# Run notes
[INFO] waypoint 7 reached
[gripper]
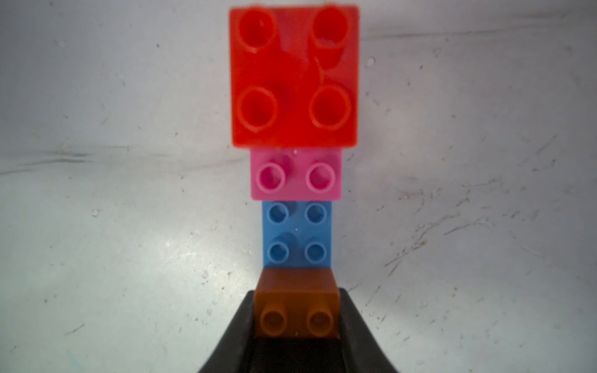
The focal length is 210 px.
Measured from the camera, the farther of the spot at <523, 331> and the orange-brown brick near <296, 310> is the spot at <523, 331>.
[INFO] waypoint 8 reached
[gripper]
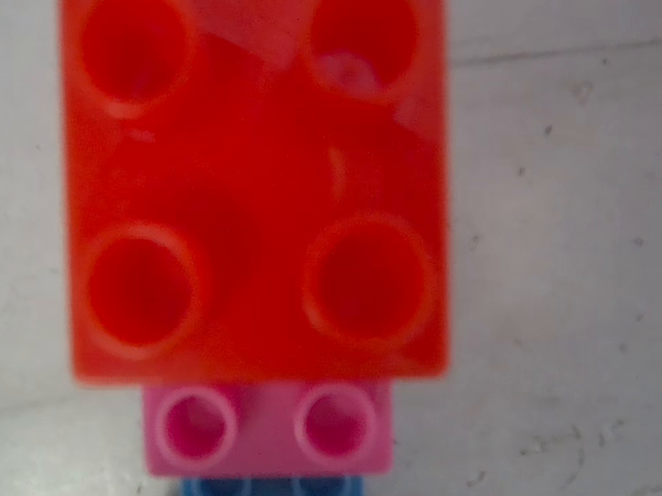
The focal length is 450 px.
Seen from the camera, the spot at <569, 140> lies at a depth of 0.104m.
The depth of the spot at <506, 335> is 0.102m.
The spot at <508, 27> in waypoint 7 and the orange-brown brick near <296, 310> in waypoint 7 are 0.158m apart.
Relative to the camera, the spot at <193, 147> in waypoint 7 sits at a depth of 0.111m.
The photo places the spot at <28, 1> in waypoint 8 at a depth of 0.089m.
